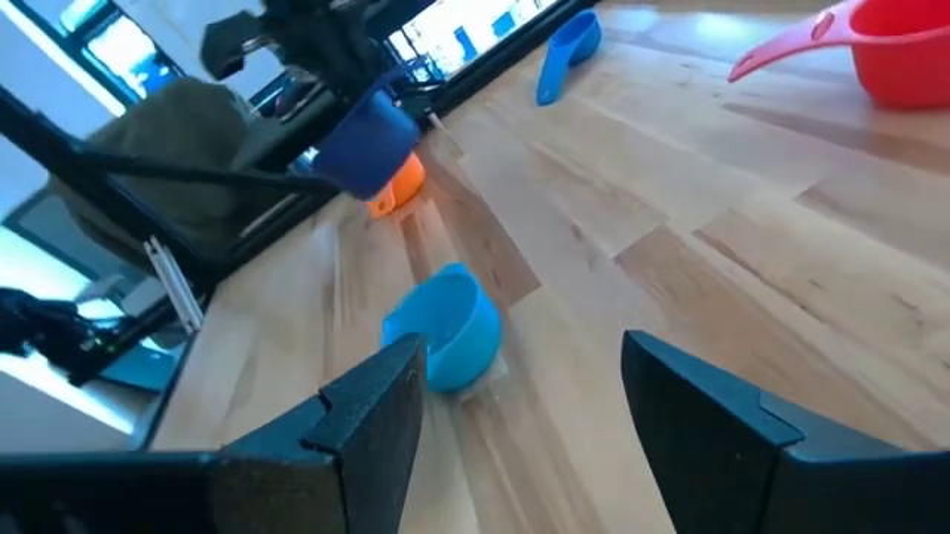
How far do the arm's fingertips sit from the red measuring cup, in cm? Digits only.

25.8

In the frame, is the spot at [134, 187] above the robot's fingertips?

yes

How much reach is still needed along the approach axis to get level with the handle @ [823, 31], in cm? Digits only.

19.8

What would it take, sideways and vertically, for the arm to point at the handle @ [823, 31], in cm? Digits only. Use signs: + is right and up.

(17.7, 8.6)

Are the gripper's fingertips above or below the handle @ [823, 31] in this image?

below

